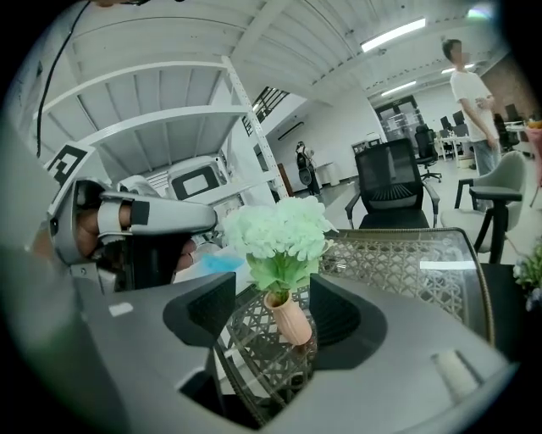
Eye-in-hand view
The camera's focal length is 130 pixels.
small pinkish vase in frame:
yes
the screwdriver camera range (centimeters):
no screwdriver in this image
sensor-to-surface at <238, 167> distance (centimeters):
104
